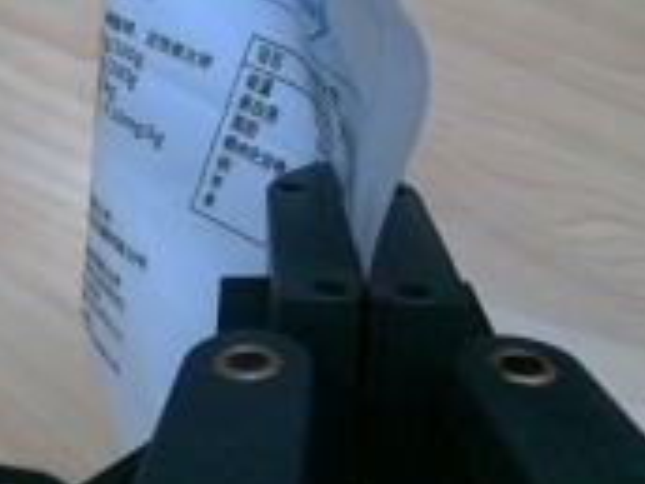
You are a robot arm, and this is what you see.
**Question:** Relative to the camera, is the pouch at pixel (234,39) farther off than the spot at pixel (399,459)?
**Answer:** yes

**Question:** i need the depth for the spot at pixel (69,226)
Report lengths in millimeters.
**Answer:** Measured from the camera, the spot at pixel (69,226) is 223 mm away.

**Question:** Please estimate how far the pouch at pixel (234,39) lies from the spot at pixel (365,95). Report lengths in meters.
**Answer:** The pouch at pixel (234,39) and the spot at pixel (365,95) sit about 0.028 m from each other.

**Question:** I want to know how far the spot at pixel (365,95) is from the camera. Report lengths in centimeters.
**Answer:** The spot at pixel (365,95) appears at a camera distance of 9.5 cm.

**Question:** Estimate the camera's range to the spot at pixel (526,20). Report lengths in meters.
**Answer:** The spot at pixel (526,20) sits 0.280 m from the camera.

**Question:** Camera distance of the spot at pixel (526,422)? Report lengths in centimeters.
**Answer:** In camera coordinates, the spot at pixel (526,422) has a depth of 6.8 cm.

